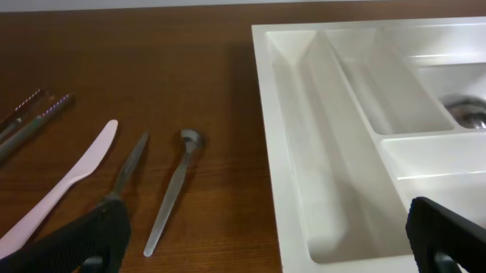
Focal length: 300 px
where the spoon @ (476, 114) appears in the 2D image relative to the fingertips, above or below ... Above.
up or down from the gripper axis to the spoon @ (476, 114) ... Down.
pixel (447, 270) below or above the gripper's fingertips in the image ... Below.
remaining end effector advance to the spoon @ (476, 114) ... 22.2 cm.
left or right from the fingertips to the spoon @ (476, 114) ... Right.
